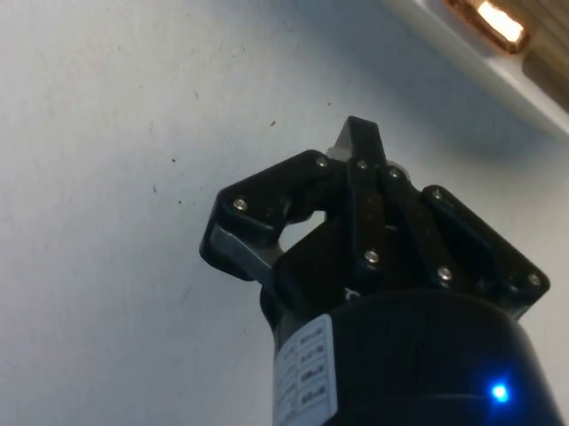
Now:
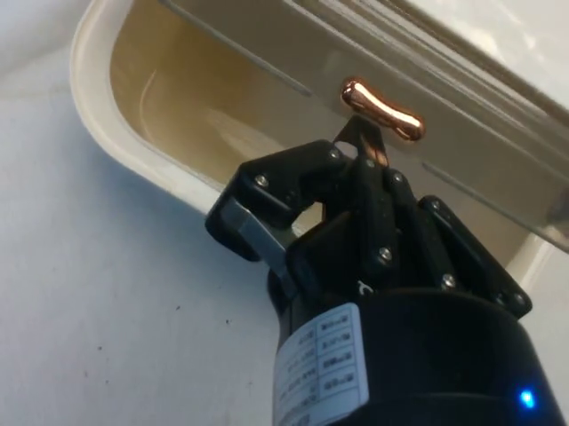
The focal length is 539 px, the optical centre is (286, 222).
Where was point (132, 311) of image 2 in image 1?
[216, 119]
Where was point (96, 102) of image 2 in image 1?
out of view
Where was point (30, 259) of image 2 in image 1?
[89, 31]
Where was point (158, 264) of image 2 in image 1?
[254, 61]
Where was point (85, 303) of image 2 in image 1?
[158, 100]
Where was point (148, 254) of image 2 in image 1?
[243, 45]
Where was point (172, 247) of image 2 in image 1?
[275, 39]
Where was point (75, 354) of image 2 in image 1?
[142, 164]
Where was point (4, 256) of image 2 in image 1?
[55, 23]
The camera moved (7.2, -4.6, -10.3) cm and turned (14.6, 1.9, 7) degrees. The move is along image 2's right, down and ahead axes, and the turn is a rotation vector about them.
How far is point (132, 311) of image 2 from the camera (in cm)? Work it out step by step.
Match in image 1: (216, 119)
Lens distortion: small
Without the rotation = (216, 119) rotated by (-14.6, -1.9, -7) degrees = (195, 267)
Parallax in x = 195 - 132 = 63 px
Pixels from centre = 195 - 286 = -91 px
Depth = (focal length * move right - pixels from centre * move ahead) / parallax = (539 * 7.2 - (-91) * (-10.3)) / 63 = (3880.8 - 937.3) / 63 = 2943.5 / 63 = 46.7 cm
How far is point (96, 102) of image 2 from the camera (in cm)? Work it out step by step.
Match in image 1: out of view, so can't triangulate
Estimated depth: about 33.7 cm
